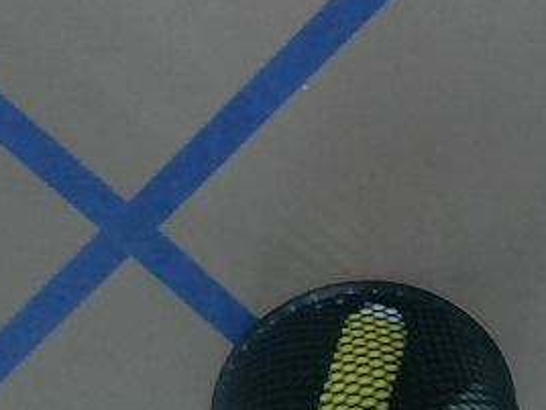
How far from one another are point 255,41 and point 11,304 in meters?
0.093

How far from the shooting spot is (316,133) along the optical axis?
0.230 metres

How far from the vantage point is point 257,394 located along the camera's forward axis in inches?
8.72

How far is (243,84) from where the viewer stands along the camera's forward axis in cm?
22.6

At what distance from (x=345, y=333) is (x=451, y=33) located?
7.6cm

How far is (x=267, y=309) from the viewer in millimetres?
246

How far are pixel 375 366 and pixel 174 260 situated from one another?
6.0 centimetres

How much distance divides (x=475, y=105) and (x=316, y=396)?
79mm

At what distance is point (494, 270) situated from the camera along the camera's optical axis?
0.241 metres

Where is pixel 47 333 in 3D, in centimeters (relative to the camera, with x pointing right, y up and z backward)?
(-5.8, -3.3, -24.9)

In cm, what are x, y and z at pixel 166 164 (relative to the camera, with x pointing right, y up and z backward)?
(-2.6, 1.0, -23.3)

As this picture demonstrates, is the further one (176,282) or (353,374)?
(176,282)

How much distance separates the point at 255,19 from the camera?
0.724 feet

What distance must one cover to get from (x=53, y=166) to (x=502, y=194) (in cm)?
11.2

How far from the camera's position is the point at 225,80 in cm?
22.6

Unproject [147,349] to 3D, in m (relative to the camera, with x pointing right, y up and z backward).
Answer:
(-0.033, -0.038, -0.250)

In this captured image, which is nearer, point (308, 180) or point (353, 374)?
point (353, 374)

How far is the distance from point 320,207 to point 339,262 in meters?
0.016

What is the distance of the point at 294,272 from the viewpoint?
0.795ft

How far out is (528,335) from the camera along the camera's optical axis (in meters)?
0.248
